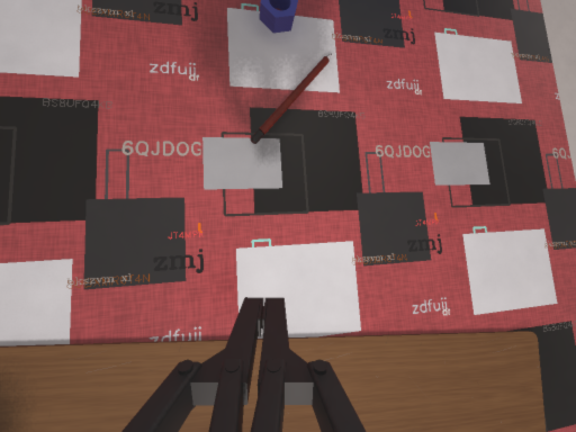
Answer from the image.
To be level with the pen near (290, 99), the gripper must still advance 137 millimeters.
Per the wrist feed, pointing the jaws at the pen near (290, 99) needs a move up.
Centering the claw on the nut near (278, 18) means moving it 5 millimeters to the right and 191 millimeters up.
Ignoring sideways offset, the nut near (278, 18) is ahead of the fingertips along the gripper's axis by 154 millimeters.
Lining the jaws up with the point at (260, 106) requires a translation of 12 millimeters to the left and 115 millimeters up.
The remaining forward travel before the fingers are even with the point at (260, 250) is 89 millimeters.
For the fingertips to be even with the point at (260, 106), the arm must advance 137 millimeters.
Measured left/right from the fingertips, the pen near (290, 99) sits 16 millimeters to the right.
